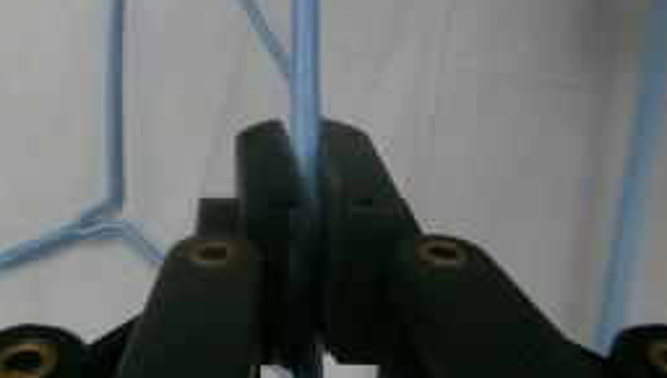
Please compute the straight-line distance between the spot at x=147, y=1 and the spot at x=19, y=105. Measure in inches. 3.2 in
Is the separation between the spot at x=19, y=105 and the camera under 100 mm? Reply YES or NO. NO
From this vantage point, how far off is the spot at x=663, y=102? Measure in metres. 0.267 m
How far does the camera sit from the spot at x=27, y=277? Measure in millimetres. 221 mm
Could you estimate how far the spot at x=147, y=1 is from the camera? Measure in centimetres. 27.5 cm
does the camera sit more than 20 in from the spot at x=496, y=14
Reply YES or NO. NO
